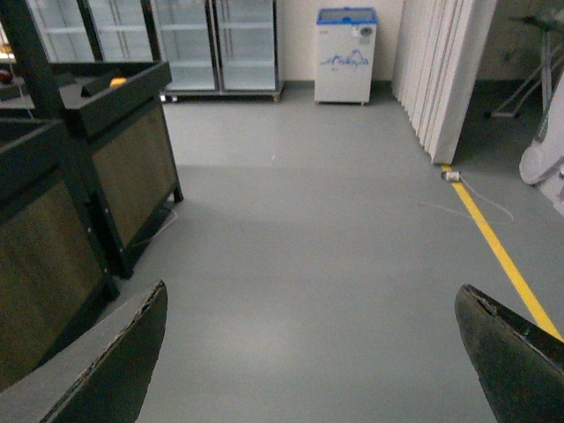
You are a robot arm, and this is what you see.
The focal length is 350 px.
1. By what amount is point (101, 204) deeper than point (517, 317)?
By about 1133 mm.
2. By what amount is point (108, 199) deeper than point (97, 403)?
By about 1204 mm.
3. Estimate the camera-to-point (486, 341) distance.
Approximately 86 mm.
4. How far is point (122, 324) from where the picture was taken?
Roughly 78 mm from the viewpoint.
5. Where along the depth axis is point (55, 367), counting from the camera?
It's about 66 mm away.
